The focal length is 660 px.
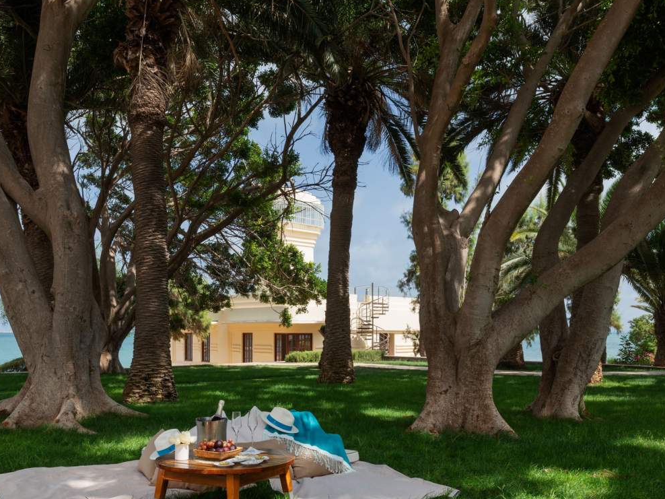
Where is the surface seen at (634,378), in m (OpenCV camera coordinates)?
(7.84, 3.35, 16.94)

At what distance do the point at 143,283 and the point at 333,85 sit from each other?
258 inches

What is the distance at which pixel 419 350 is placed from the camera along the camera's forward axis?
3449cm

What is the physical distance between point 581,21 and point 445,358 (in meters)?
6.03

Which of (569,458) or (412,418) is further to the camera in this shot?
(412,418)

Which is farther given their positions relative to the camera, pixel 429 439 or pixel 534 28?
pixel 534 28

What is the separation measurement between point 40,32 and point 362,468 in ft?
25.6

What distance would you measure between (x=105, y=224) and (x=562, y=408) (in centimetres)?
1357

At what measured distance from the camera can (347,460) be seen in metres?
6.09

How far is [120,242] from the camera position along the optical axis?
21.6 m

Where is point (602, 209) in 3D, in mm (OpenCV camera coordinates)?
(9577, -1436, 23181)

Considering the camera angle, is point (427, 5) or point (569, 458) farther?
point (427, 5)

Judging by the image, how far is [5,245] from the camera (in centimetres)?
906

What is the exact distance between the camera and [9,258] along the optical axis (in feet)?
29.7

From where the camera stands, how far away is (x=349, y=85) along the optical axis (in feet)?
51.8

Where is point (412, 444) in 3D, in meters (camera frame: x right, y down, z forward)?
(0.90, 2.19, 7.39)

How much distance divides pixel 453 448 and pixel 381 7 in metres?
7.85

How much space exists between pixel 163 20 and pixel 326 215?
6675mm

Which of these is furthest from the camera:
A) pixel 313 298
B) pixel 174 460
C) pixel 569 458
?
pixel 313 298

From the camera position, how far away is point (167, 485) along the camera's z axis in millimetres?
4910

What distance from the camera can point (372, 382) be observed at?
1568 centimetres

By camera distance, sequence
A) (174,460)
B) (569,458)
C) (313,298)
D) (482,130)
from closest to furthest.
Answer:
(174,460) < (569,458) < (482,130) < (313,298)

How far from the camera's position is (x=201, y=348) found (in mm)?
43227
